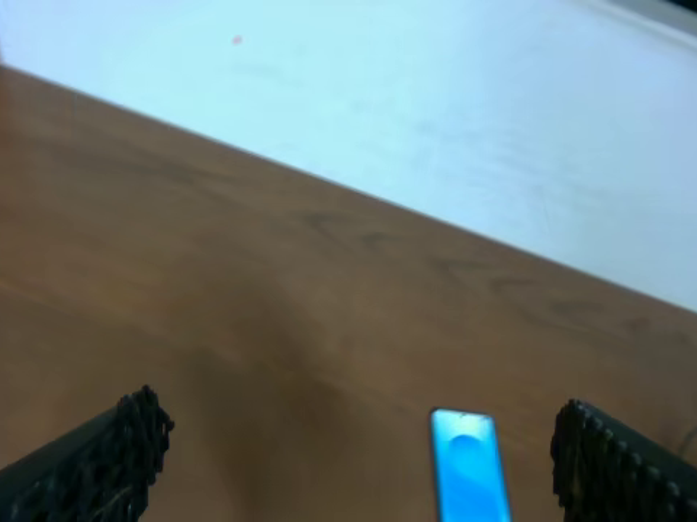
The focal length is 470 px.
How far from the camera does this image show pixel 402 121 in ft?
2.14

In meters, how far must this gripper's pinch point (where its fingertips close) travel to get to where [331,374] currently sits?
0.44

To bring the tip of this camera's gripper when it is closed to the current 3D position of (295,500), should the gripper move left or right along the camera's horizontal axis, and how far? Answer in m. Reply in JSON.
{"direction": "left", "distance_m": 0.050}

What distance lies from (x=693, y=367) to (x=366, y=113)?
0.62 m

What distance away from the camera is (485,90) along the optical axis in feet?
1.98

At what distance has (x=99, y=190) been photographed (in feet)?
1.99

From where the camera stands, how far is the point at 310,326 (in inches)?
21.92

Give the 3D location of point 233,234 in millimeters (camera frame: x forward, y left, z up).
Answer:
(620, 150, 35)

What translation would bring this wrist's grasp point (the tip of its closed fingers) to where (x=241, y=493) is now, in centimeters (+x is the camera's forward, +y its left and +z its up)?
(32.6, 9.7, -17.4)

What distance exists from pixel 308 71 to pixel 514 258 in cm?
42.0

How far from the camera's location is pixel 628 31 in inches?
20.79

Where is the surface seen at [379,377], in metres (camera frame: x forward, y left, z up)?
(0.537, -0.036, -0.133)

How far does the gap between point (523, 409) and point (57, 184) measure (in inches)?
25.08

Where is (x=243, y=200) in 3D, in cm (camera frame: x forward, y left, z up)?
(66.3, 14.7, 8.4)

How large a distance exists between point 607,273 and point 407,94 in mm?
450

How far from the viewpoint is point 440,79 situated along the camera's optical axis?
60.4 cm

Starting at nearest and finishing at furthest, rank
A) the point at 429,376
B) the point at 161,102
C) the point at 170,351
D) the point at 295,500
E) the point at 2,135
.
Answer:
the point at 295,500 → the point at 170,351 → the point at 429,376 → the point at 2,135 → the point at 161,102

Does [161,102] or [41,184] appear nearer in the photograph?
[41,184]

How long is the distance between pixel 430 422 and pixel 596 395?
25.1 centimetres

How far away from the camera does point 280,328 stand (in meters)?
0.55

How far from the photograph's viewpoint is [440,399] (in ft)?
1.77

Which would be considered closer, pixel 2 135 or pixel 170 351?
pixel 170 351

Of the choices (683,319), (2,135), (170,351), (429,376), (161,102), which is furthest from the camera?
(683,319)

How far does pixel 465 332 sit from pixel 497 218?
0.706 ft

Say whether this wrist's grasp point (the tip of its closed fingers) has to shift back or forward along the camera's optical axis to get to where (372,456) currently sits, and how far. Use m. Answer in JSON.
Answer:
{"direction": "forward", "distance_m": 0.380}

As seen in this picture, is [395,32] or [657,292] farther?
[657,292]

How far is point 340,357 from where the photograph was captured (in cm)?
54.1
